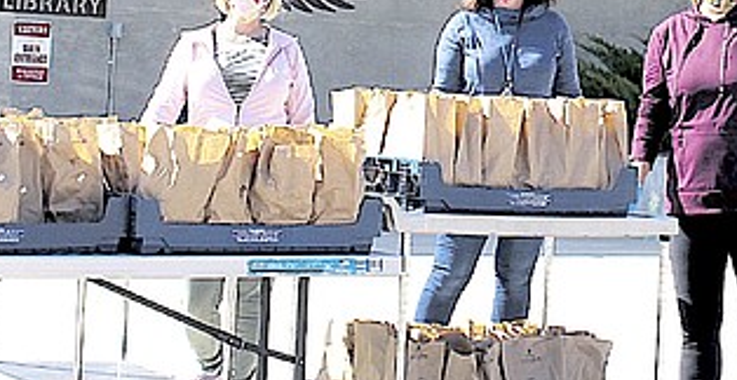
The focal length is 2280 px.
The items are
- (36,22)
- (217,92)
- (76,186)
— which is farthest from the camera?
(36,22)

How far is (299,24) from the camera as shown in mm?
20920

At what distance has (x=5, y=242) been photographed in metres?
6.58

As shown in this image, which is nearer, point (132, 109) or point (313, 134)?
point (313, 134)

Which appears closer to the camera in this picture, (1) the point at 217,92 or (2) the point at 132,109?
(1) the point at 217,92

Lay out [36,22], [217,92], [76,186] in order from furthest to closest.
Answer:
[36,22], [217,92], [76,186]

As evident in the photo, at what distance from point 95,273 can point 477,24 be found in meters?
2.54

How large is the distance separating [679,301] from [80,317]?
6.95 ft

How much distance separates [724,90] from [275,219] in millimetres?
1789

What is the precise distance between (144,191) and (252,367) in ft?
6.06

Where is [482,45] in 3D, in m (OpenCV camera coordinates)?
(0.43, -0.55, 8.67)

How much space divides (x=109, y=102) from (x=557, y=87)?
38.1 feet

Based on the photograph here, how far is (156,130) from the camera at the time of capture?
696cm

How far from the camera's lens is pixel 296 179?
22.9 feet

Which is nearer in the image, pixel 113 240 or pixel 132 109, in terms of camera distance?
pixel 113 240

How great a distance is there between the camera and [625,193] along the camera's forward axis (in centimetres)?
771

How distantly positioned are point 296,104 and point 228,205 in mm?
1632

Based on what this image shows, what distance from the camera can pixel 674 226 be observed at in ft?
24.8

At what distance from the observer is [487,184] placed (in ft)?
24.7

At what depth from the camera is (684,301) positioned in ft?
26.2

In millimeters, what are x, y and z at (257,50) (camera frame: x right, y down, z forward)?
(-412, -517, 8444)

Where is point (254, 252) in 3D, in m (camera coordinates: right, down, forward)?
(-0.34, 0.19, 6.93)

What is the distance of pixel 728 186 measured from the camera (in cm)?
779
